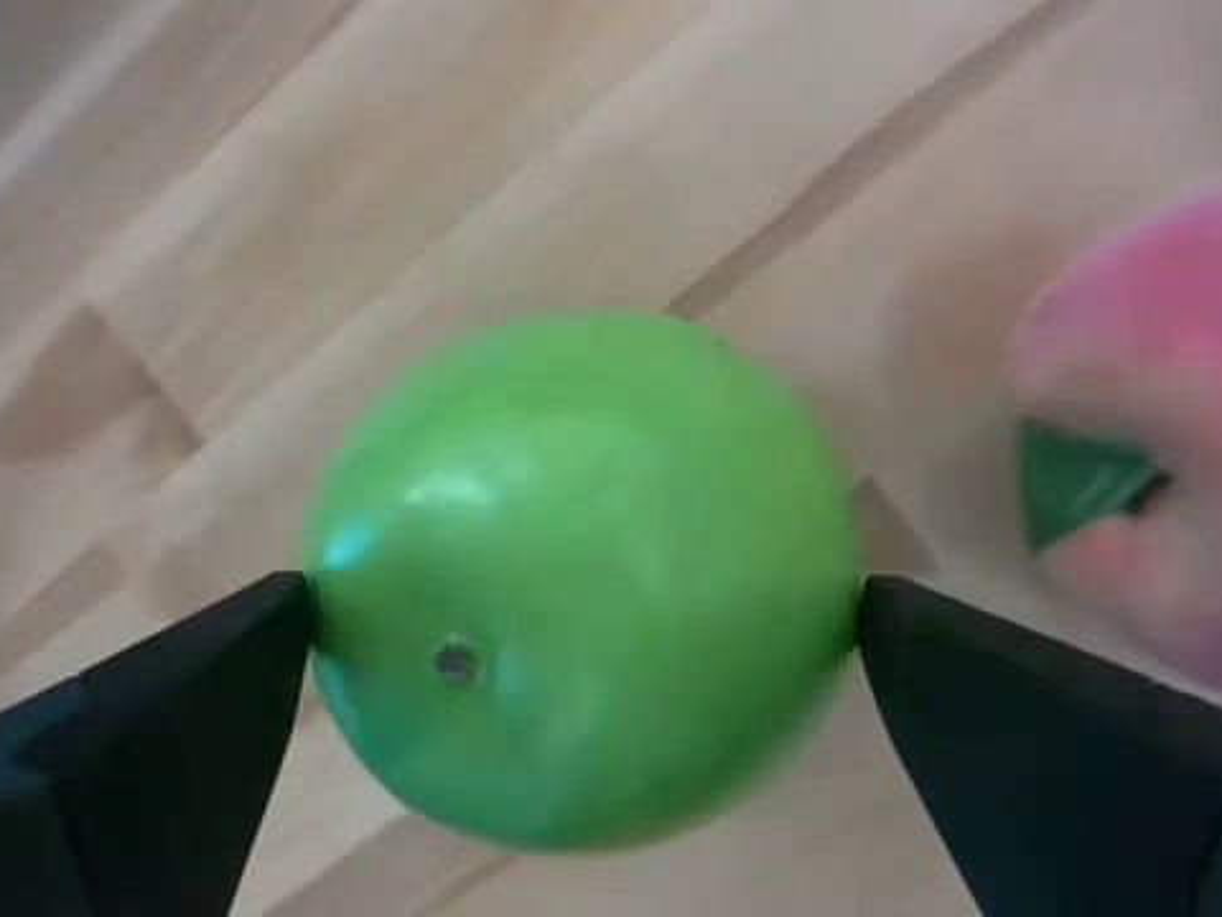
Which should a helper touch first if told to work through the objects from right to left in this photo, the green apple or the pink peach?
the pink peach

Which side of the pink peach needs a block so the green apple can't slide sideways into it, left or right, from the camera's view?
left

